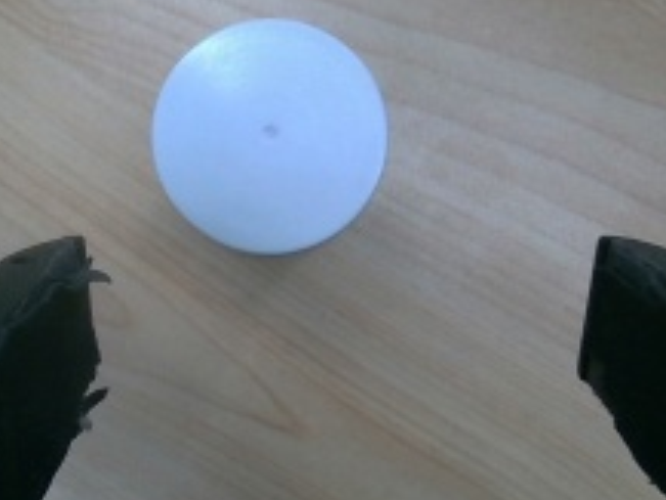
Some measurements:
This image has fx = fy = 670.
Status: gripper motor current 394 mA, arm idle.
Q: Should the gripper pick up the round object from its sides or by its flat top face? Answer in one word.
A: Sides
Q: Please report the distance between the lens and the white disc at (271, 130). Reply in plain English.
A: Estimated at 11.2 cm.
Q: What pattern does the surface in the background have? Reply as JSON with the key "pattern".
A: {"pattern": "wood grain"}
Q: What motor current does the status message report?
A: 394 mA
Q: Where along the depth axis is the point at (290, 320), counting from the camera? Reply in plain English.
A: Close to 16.4 cm.
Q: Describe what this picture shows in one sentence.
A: A round white object with a small mark at its center sits on a light wood-grain surface, with a dark gripper finger at each side of the view.
